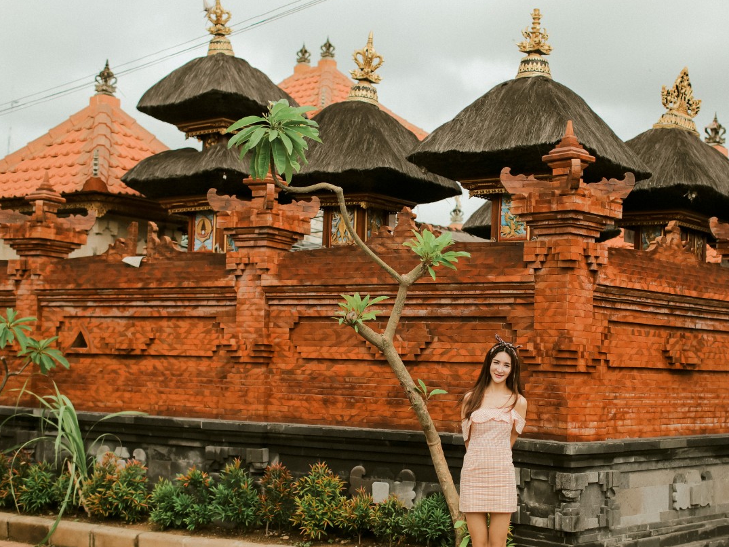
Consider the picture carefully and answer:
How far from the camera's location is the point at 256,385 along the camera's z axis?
35.0 feet

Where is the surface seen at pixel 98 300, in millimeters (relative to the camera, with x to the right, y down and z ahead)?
(-3264, 336, 12402)

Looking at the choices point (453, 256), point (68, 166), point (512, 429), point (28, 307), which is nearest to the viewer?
point (512, 429)

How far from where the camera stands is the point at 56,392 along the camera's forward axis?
11.9 metres

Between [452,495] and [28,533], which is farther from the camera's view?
[28,533]

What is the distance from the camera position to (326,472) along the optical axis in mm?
9883

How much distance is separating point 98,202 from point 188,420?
7.99 m

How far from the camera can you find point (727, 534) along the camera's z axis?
10.1 meters

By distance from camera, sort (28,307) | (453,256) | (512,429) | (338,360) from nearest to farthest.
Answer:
1. (512,429)
2. (453,256)
3. (338,360)
4. (28,307)

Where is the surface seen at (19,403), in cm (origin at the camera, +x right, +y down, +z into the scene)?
(-445, 169, 1307)

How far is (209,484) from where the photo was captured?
34.4ft

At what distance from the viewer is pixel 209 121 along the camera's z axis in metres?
17.0

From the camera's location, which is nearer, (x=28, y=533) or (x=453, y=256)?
(x=453, y=256)

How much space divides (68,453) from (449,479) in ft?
18.6

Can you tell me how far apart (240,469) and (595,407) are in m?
3.87

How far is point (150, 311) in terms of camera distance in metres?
11.9

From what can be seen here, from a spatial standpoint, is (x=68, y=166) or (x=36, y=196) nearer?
(x=36, y=196)

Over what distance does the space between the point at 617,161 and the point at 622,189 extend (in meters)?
3.92

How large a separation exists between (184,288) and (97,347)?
1768mm

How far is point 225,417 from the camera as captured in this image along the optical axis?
1093 cm

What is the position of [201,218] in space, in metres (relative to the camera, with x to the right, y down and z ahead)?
(-2.75, -0.93, 16.96)

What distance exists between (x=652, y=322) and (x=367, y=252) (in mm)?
2947

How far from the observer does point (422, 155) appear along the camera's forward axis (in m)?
12.8
